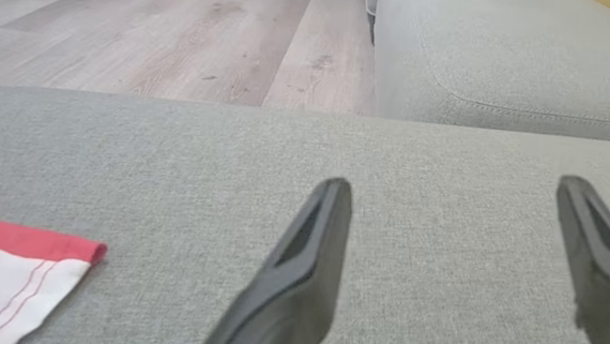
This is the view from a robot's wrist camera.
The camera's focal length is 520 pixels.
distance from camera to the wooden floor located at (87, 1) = 186.9 centimeters
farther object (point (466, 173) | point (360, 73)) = point (360, 73)
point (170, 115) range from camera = 40.2 centimeters
